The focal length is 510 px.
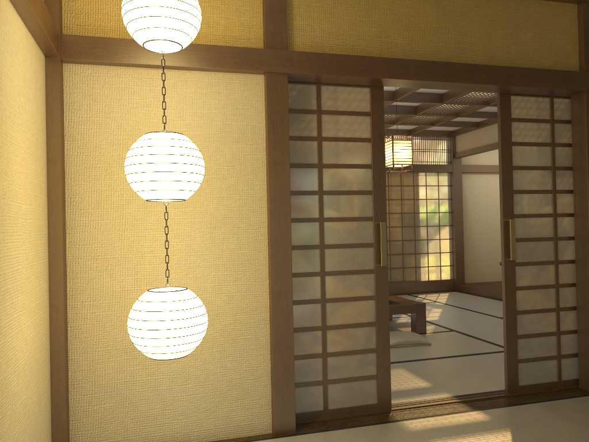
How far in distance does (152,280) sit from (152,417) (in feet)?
2.62

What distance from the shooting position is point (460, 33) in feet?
11.7

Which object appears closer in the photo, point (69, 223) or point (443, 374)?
point (69, 223)

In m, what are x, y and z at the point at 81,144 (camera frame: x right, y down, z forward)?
(-1.21, -0.43, 2.90)

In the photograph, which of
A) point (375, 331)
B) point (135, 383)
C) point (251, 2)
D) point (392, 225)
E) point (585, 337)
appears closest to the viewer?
point (135, 383)

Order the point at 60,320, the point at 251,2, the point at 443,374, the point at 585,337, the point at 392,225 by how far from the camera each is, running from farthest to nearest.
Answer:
the point at 392,225, the point at 443,374, the point at 585,337, the point at 251,2, the point at 60,320

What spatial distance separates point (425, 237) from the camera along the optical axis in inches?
372

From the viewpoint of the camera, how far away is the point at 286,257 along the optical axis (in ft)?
10.4

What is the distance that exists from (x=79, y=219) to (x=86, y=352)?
75 cm

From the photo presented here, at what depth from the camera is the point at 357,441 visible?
3.00m

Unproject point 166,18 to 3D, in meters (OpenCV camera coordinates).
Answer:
(-0.56, -0.89, 2.23)

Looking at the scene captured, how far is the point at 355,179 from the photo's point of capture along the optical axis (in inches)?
137

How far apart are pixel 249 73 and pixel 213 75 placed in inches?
8.9

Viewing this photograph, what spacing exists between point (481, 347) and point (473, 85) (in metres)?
2.84

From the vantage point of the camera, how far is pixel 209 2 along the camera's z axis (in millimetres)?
3106

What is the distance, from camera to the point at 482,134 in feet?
28.8

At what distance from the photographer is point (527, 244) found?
3841 millimetres

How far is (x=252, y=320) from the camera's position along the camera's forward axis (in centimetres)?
314

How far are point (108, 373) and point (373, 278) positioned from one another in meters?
1.77

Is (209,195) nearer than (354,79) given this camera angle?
Yes

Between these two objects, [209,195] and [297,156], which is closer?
[209,195]

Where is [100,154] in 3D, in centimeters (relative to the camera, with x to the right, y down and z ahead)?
(-111, -38, 293)

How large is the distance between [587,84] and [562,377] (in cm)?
221
